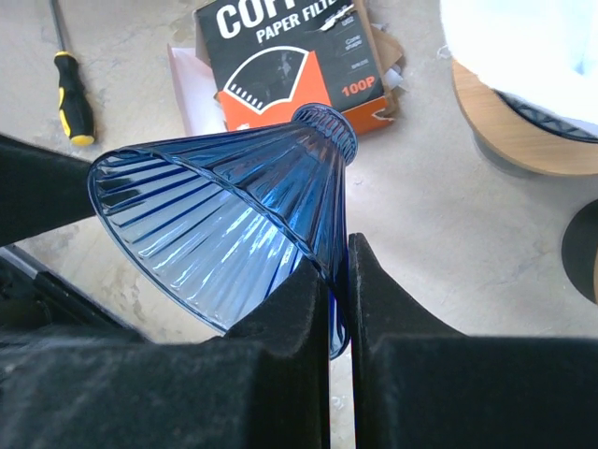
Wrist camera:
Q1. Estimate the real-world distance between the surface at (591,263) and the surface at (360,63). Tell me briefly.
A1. Around 8.8 inches, point to point.

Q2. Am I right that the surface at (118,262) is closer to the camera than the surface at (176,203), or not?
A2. no

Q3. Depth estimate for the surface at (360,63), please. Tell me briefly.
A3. The surface at (360,63) sits about 12.4 inches away.

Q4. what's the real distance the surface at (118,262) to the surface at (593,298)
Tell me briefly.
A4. About 17.7 inches apart.

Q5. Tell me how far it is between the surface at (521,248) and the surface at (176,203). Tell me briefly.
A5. About 11.0 inches, straight-line.

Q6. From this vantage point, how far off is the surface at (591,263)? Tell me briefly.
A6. Close to 10.1 inches.

